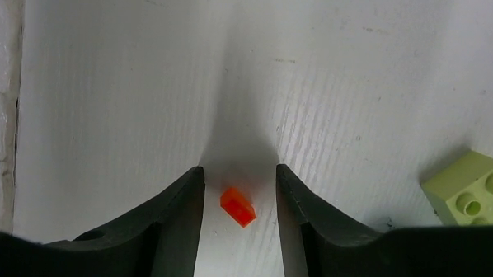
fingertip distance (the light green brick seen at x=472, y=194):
4.2 in
